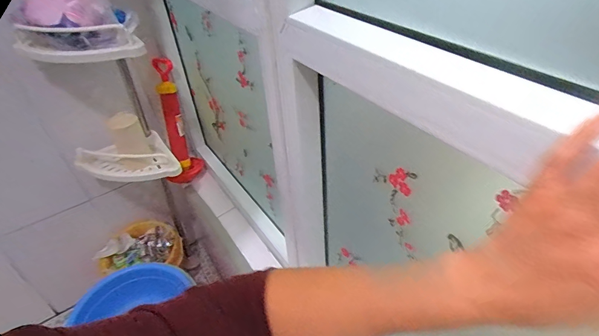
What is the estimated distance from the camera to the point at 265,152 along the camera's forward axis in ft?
3.242

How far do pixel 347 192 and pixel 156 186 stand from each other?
88.5 cm

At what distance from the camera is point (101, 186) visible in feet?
3.953

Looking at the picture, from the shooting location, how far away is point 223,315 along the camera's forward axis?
32.2cm

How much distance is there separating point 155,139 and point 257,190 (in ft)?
1.225

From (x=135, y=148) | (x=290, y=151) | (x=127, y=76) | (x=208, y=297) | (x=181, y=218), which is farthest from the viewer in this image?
(x=181, y=218)

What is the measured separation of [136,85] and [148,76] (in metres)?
0.058

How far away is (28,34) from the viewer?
0.832 m

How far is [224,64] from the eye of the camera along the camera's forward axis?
0.929 m

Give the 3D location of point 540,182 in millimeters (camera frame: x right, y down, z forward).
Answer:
(151, 9, 235)

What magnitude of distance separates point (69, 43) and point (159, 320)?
2.608ft

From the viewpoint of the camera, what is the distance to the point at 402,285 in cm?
27.9

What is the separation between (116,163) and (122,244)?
36.4 cm

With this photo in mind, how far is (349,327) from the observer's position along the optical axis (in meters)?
0.305

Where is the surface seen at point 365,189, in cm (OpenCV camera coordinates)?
(11.2, 3.7, 63.7)

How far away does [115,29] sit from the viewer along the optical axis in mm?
813

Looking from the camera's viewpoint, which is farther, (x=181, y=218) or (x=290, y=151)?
(x=181, y=218)

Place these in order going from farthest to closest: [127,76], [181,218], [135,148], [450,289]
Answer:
[181,218], [135,148], [127,76], [450,289]

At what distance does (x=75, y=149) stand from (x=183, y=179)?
0.305 metres

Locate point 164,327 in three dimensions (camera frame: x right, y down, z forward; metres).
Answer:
(-0.108, 0.128, 0.296)

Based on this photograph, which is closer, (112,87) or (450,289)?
(450,289)

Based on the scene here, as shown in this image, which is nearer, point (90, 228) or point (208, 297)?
point (208, 297)

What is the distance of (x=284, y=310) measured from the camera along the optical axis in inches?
12.45
